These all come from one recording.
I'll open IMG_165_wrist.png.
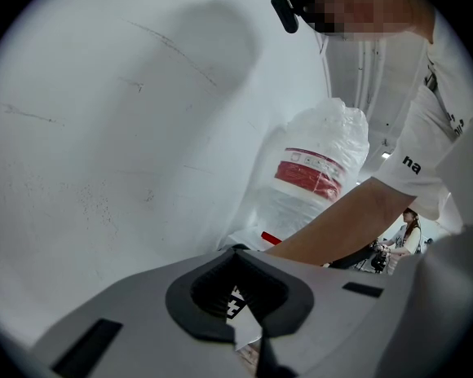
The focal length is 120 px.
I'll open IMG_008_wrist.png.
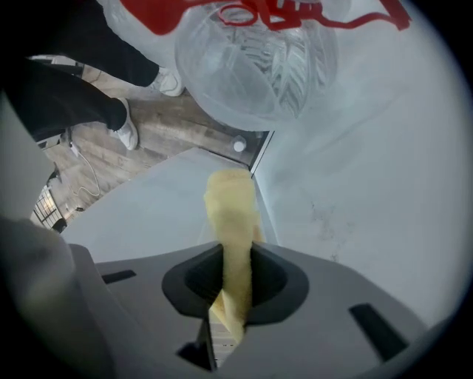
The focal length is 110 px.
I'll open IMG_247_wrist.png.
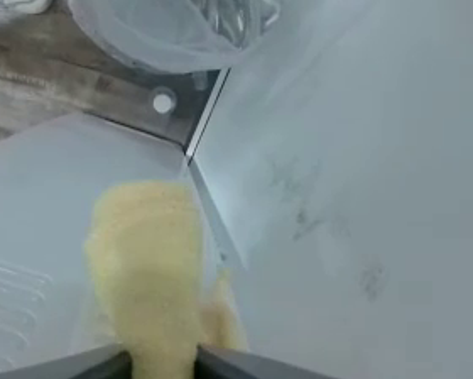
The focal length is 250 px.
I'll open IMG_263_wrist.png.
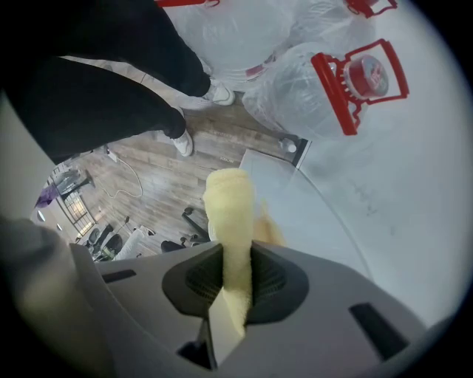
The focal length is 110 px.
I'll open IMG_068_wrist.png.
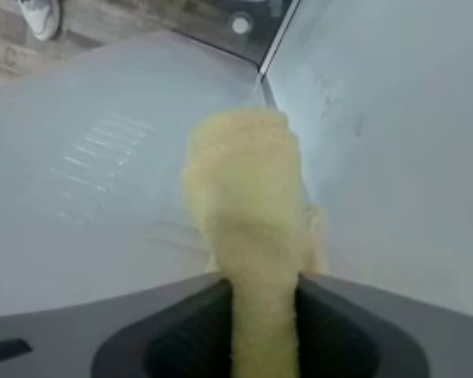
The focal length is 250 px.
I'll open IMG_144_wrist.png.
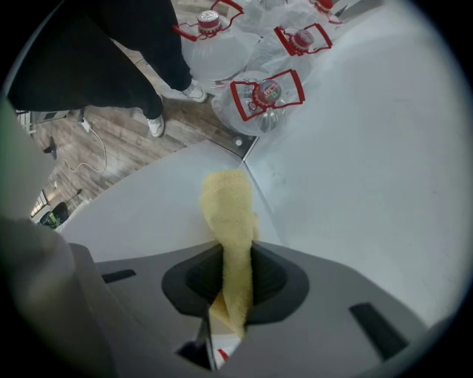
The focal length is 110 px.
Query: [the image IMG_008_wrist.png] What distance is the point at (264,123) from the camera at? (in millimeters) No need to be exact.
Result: 139 millimeters
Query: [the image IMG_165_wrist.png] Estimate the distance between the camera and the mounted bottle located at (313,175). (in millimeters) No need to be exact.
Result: 265 millimeters
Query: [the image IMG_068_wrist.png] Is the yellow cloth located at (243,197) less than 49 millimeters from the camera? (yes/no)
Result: no
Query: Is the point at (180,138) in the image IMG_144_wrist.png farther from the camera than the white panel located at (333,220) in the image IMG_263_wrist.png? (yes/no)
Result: yes
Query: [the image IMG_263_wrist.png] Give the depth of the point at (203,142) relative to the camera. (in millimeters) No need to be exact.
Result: 617 millimeters
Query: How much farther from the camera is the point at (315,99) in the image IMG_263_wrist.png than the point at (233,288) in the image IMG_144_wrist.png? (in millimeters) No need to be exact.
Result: 54 millimeters
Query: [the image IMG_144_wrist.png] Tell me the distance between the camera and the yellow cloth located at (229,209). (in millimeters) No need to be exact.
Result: 105 millimeters
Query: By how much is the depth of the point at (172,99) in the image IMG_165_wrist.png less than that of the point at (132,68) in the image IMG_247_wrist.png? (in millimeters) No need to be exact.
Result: 379 millimeters
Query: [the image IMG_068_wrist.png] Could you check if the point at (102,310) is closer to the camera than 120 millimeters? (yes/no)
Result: yes
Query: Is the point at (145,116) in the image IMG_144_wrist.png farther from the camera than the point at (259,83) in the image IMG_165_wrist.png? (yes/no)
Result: yes
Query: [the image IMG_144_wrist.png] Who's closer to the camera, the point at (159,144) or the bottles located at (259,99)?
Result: the bottles located at (259,99)
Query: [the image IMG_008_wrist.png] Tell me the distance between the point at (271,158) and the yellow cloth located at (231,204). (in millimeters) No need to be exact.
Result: 271 millimeters
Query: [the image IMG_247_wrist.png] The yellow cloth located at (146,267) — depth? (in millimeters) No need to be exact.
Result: 97 millimeters
